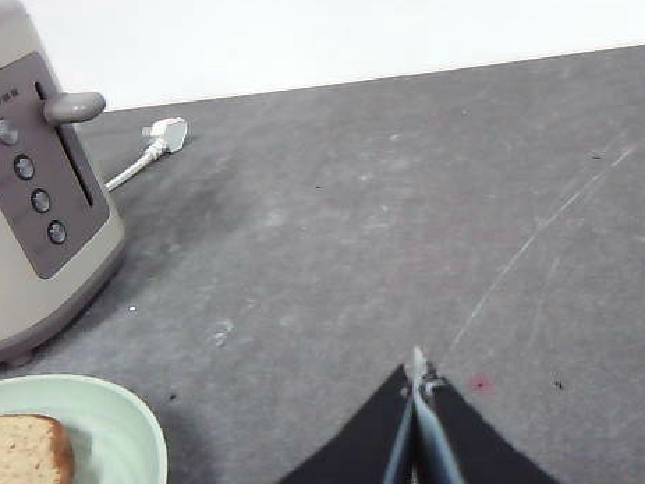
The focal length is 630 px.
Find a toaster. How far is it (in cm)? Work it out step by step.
Pixel: (41, 247)
Opposite edges: (41, 46), (41, 342)
Size in pixels = 342 - 46 = 296 px
Physical size ≈ 17.4 cm
Depth = focal length × physical size / size in pixels = 630 × 17.4 / 296 = 37.0 cm
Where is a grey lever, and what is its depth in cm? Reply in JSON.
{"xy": [66, 108], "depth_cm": 36.2}
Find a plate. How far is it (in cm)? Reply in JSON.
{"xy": [119, 445], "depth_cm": 29.1}
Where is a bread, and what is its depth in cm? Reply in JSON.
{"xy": [17, 473], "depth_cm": 26.9}
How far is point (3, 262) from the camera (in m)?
0.34
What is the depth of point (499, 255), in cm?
39.7
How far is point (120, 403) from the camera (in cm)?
29.7
